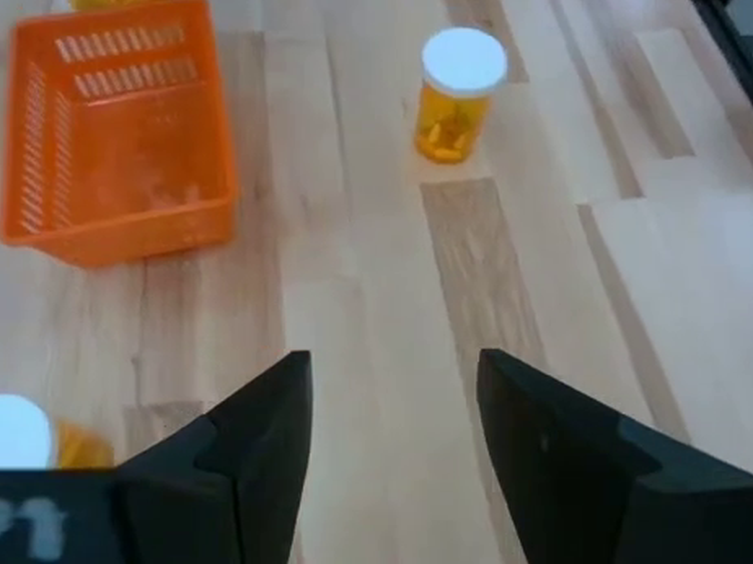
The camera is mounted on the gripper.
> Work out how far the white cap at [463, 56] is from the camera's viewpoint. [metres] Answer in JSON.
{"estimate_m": 0.275}
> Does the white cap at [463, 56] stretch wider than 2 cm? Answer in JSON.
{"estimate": true}
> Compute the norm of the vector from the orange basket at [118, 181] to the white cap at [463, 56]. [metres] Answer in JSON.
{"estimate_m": 0.214}
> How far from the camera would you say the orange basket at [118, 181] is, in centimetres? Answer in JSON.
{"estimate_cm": 32.0}
